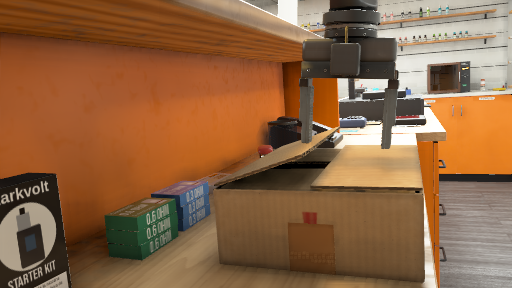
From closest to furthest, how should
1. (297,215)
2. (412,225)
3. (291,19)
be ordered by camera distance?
1. (412,225)
2. (297,215)
3. (291,19)

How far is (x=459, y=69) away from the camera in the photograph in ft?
13.54

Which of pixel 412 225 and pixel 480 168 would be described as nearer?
pixel 412 225

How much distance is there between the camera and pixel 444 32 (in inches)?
180.03

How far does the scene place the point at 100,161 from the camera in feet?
2.06

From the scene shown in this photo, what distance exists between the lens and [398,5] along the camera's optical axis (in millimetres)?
4688

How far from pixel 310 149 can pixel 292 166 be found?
24.4 centimetres

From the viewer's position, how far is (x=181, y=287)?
423 mm

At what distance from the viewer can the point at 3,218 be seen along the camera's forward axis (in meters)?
0.37

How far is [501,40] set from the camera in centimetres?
440.1

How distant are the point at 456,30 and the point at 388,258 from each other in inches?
189.24

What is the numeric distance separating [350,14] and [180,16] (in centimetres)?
19.3

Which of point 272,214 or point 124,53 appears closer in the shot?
point 272,214

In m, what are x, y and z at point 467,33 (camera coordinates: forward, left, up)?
(4.425, -2.258, 1.180)

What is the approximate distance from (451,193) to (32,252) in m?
4.00

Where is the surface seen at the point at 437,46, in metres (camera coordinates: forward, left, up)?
(4.617, -2.022, 1.086)

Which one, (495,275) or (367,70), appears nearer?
(367,70)

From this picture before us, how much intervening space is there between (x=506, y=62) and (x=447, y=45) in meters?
0.62

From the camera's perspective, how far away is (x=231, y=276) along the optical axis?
440 mm

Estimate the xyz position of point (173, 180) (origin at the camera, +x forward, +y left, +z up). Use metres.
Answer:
(0.820, 0.163, -0.072)

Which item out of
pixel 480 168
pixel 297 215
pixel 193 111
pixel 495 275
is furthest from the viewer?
pixel 480 168

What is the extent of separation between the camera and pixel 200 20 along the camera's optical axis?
1.622 feet

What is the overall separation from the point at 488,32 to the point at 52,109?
16.074 feet
